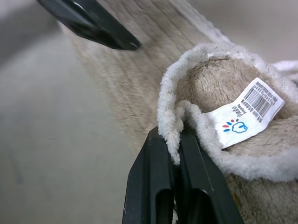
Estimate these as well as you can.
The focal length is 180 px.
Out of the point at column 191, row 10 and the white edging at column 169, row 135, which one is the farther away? the point at column 191, row 10
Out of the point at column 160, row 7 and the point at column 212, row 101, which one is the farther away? the point at column 160, row 7
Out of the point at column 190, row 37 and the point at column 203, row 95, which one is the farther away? the point at column 190, row 37
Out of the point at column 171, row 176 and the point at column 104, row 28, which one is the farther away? the point at column 104, row 28
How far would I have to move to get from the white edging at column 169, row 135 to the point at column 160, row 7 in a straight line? 6 inches
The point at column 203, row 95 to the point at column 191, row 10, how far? 4 inches
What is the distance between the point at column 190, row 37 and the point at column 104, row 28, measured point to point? 3 inches
